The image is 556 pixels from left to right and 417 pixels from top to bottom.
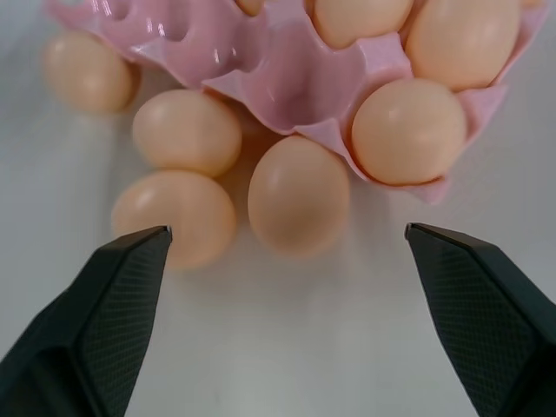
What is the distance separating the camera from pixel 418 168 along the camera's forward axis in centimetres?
11.3

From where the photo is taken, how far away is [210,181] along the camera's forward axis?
0.449ft

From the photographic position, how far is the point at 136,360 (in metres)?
0.076

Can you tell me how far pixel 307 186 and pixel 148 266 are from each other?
5.8 centimetres

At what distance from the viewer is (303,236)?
121mm

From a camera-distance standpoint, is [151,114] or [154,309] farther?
[151,114]

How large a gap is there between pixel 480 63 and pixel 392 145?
44 mm

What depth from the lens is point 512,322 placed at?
60mm

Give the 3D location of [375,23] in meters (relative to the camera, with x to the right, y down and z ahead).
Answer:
(0.037, -0.067, 0.122)

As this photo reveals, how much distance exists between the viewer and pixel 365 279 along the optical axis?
0.426 feet

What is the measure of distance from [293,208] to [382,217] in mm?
40

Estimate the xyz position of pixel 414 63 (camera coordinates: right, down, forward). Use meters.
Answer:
(0.052, -0.054, 0.126)

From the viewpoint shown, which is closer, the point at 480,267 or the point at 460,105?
the point at 480,267

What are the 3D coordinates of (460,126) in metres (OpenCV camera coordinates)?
(0.061, -0.027, 0.110)

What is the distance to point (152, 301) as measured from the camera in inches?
3.40

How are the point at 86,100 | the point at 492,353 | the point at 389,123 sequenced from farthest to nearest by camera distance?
1. the point at 86,100
2. the point at 389,123
3. the point at 492,353

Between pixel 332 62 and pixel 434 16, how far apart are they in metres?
0.037

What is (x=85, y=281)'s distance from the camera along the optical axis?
6.6cm

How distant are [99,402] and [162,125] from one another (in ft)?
0.330

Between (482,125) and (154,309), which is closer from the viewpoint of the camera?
(154,309)

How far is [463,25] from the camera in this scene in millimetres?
112

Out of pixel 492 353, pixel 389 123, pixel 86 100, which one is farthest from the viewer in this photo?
pixel 86 100

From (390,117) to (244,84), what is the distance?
0.057m
